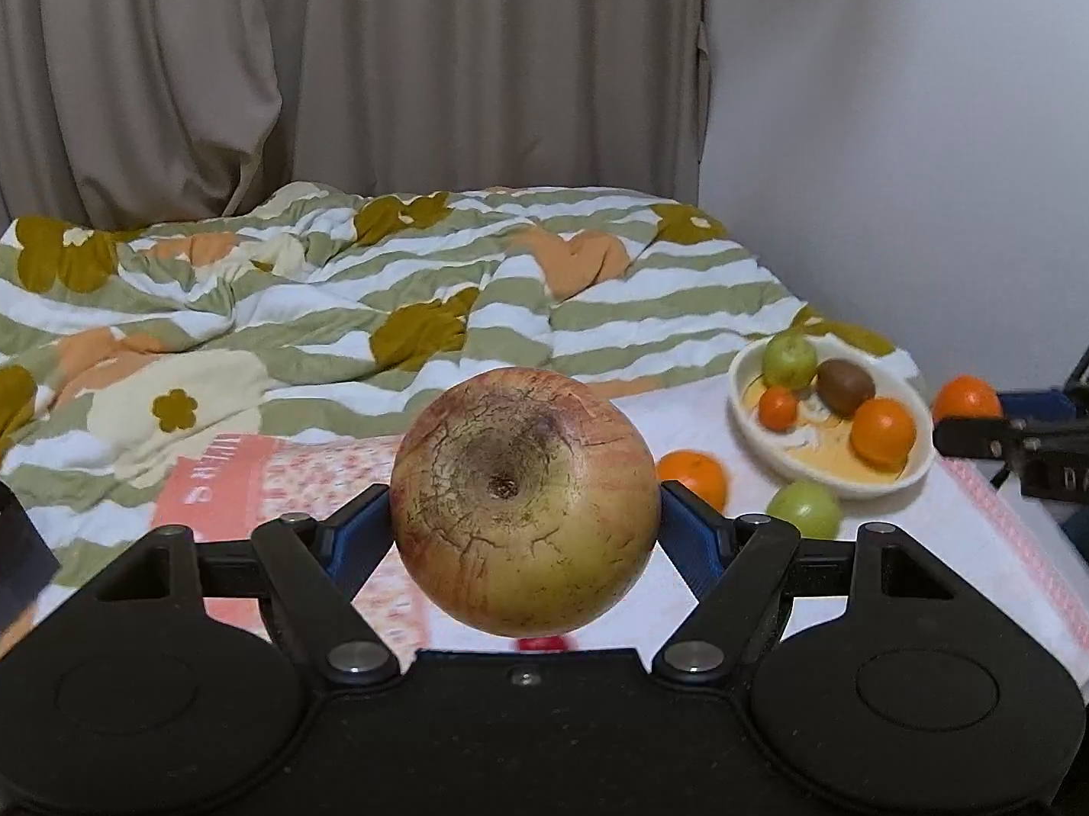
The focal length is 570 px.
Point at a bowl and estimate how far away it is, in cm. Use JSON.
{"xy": [908, 470], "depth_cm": 39.1}
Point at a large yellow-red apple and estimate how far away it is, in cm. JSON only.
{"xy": [525, 504], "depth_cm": 12.2}
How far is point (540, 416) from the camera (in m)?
0.133
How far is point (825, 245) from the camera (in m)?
1.073
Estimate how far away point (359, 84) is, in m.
1.240
